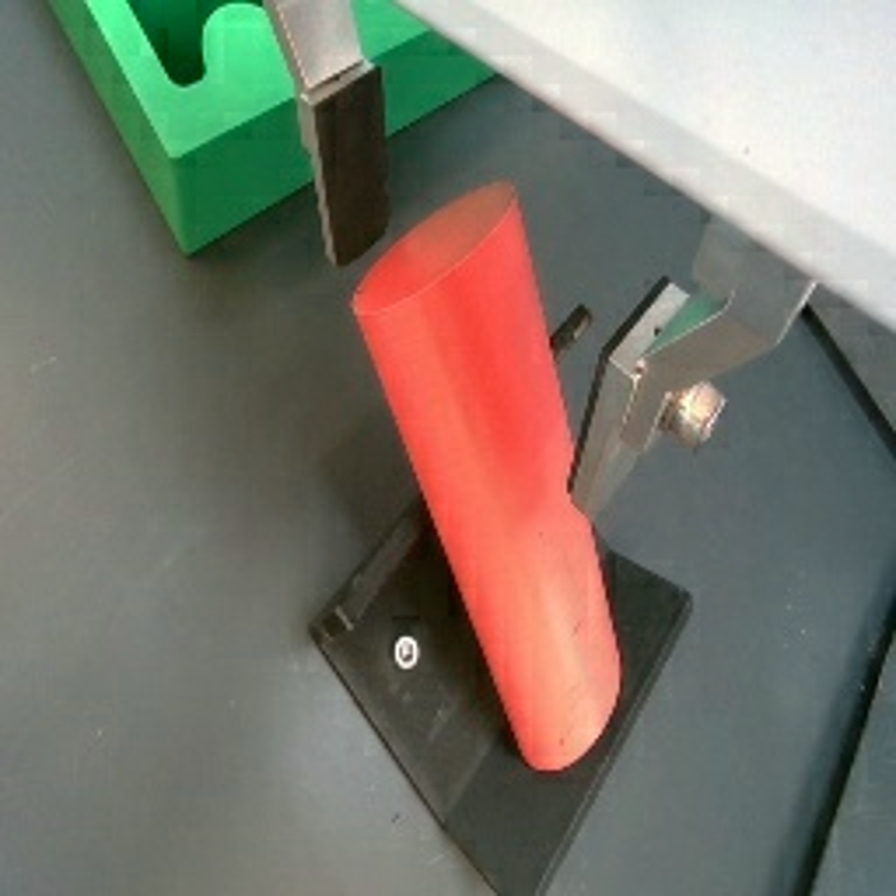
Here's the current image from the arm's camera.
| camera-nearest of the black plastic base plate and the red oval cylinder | red oval cylinder |
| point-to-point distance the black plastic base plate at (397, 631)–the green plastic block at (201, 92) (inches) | 6.6 |
